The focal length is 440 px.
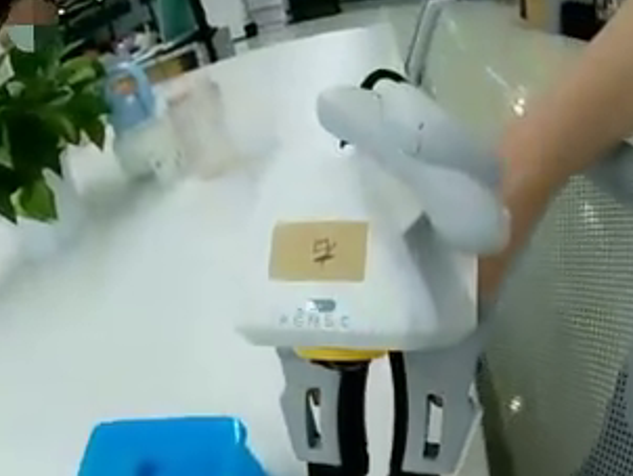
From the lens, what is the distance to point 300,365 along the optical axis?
17.5 cm

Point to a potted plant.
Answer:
[7, 143]

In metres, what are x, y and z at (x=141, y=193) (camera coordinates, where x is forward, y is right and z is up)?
(0.700, -0.290, 0.085)

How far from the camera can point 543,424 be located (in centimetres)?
23.1

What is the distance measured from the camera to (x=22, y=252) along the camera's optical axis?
71.4 centimetres

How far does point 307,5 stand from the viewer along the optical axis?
5.529 metres

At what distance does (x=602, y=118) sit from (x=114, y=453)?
367 mm

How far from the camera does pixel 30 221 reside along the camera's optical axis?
60.6 cm

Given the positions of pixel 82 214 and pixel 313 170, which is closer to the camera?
pixel 313 170

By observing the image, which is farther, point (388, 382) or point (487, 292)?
point (388, 382)

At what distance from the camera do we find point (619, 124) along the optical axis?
19.8 cm

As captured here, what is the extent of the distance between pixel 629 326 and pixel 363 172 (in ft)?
0.606

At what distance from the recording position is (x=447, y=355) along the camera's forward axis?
0.155 m

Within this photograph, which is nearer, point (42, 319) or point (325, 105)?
point (325, 105)

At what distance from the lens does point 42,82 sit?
0.534 metres

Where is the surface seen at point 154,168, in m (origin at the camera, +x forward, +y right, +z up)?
(0.715, -0.275, 0.128)

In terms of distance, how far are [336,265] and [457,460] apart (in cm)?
10.5

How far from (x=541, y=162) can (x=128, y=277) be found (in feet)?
1.510
